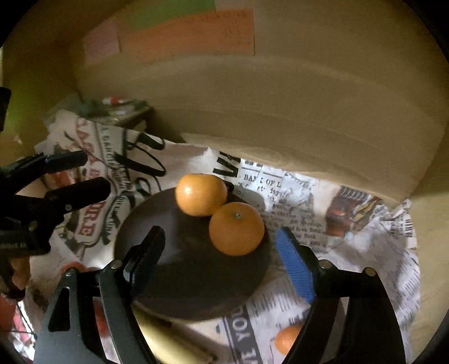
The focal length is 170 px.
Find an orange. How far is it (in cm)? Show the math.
Location: (236, 226)
Edges: (208, 229), (264, 229)
Size in pixels = 264 - 208 = 56 px
Real size ≈ 6.2 cm
Distance = focal length · real size / size in pixels = 170 · 6.2 / 56 = 18.8 cm
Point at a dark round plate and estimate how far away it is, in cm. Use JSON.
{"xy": [195, 282], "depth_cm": 17.4}
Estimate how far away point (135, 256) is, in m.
0.075
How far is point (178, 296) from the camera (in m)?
0.157
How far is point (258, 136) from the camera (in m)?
0.245
